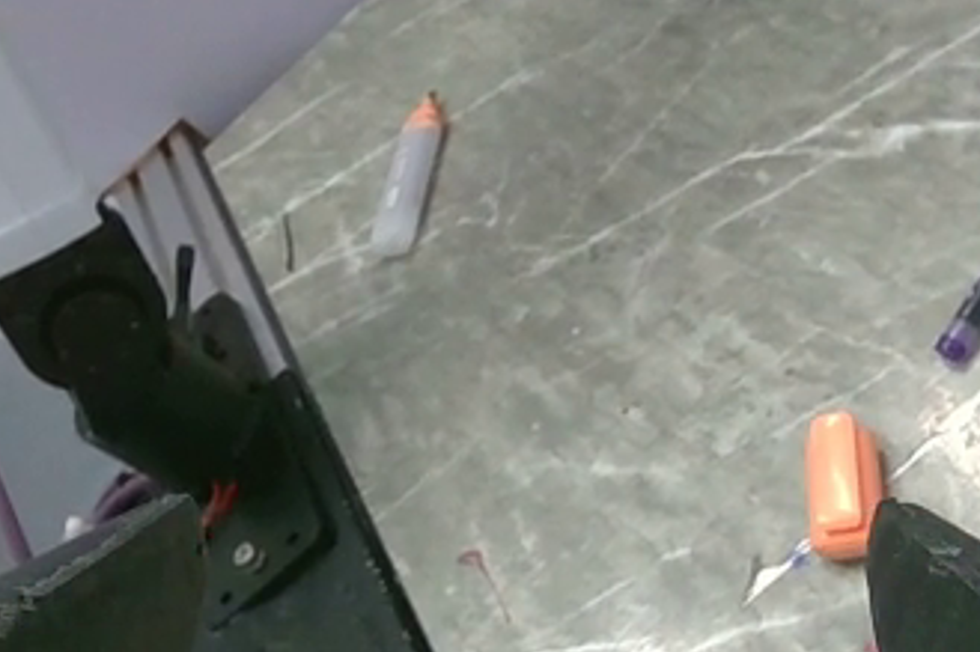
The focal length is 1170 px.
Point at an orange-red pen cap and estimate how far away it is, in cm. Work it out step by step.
Position in the image: (841, 483)
Edge pixels: (847, 412), (847, 564)
Apparent size = 564 − 412 = 152 px
True size ≈ 4.9 cm
Depth = focal length × true size / apparent size = 1170 × 4.9 / 152 = 37.7 cm
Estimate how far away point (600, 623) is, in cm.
41.2
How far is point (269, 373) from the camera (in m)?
0.585
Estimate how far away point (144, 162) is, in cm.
77.7
